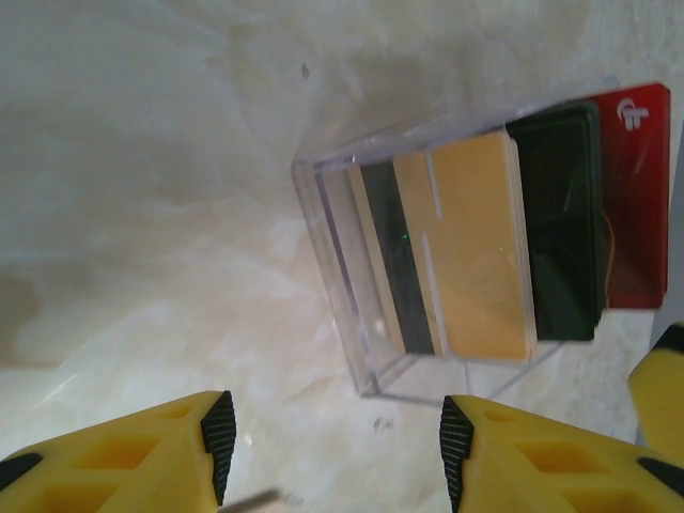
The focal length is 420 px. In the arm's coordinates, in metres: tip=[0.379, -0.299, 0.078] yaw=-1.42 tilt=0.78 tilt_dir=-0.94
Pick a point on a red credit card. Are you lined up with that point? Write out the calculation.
Red credit card: at (635, 114)
Where the gripper would land, going straight down: (216, 345)
Offset right in the image ≈ 0.123 m
Offset up in the image ≈ 0.080 m
Image right, in the arm's axes = (cos(yaw), sin(yaw)) = (cos(-1.42), sin(-1.42)) = (0.150, -0.989)
Image up, in the arm's axes = (-sin(yaw), cos(yaw)) = (0.989, 0.150)
Move = offset right * image right + offset up * image up = 0.123 * (0.150, -0.989) + 0.080 * (0.989, 0.150) = (0.098, -0.110) m
New position = tip + move = (0.379, -0.299) + (0.098, -0.110) = (0.477, -0.409) m
Distance to move = sqrt(0.098^2 + (-0.110)^2) = 0.147 m
Lined up (within 0.02 m)? 0.147 >= 0.02, so no
